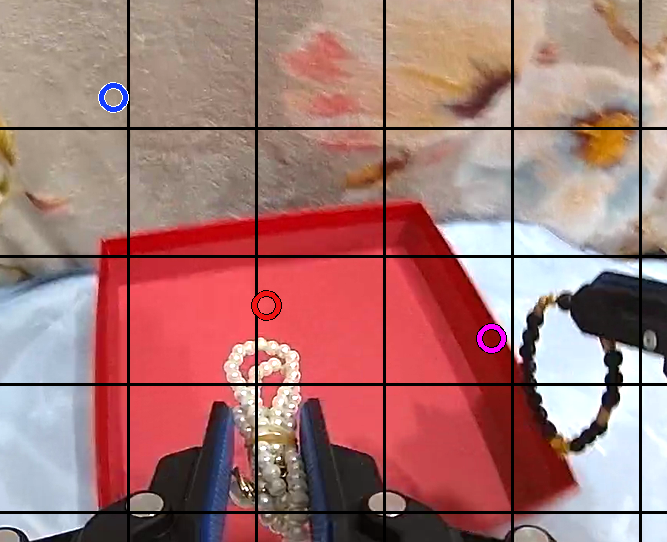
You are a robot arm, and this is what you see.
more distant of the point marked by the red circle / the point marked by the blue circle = the point marked by the red circle
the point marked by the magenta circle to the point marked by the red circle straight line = 15.8 cm
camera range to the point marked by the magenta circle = 29.4 cm
